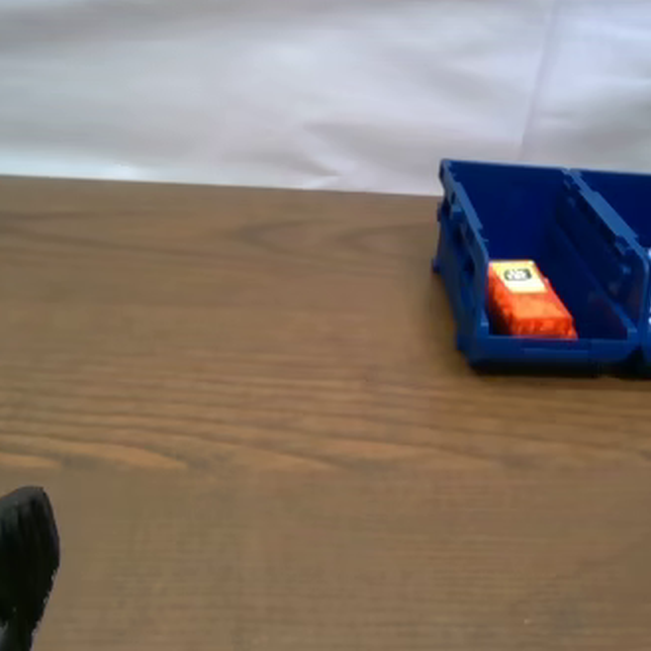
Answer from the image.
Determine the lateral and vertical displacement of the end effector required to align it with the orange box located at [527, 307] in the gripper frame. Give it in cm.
right 8.6; down 10.2
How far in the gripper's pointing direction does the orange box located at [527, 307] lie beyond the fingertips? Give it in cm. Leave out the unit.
27.4
